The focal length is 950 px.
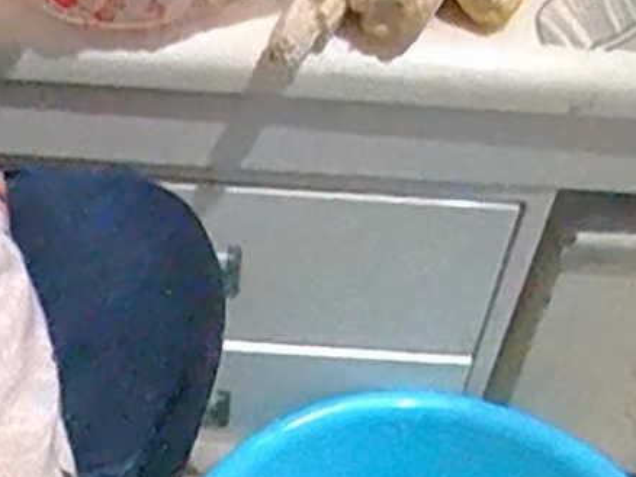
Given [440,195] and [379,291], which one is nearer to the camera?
[440,195]

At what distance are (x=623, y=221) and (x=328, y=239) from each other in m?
0.197

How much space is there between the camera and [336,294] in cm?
69.3

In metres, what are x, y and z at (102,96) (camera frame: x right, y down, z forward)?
(-0.126, -0.083, 0.549)

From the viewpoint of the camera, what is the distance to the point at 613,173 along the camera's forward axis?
622 mm

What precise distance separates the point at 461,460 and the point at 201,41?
0.397 m

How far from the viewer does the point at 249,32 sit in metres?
0.524

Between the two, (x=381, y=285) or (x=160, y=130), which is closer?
(x=160, y=130)

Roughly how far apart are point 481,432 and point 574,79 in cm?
29.0

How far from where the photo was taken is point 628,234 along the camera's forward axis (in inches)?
26.09

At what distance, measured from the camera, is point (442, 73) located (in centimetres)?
55.8

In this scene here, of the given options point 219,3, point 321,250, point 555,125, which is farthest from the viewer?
point 321,250

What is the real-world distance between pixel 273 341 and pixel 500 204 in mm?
201

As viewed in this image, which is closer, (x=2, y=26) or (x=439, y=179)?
(x=2, y=26)

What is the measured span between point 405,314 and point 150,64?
27.9 cm

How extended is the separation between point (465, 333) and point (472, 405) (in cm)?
6.1

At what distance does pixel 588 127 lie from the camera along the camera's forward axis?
1.941ft

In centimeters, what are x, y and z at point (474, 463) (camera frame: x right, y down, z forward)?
(11.9, 17.1, 74.2)

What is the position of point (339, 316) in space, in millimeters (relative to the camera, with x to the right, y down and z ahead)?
(15, 57, 706)

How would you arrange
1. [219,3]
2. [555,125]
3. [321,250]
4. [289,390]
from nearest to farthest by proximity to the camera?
1. [219,3]
2. [555,125]
3. [321,250]
4. [289,390]

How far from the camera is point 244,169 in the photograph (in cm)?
59.6

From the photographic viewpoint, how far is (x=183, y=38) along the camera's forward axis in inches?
20.56

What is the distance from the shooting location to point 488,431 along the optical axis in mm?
730
